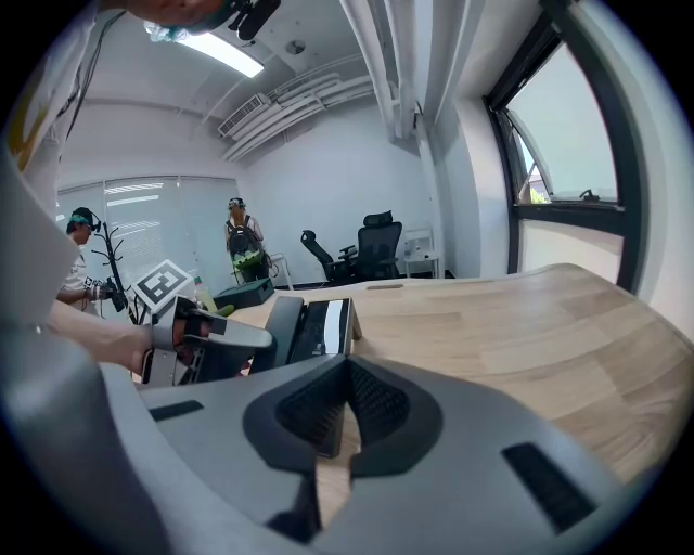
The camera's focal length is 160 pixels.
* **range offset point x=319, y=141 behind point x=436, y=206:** 0.5 m
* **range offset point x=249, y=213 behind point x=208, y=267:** 0.7 m
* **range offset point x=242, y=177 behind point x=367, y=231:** 0.7 m
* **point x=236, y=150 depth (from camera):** 2.0 m
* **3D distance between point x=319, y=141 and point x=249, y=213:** 1.8 m
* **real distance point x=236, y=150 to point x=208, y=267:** 2.0 m
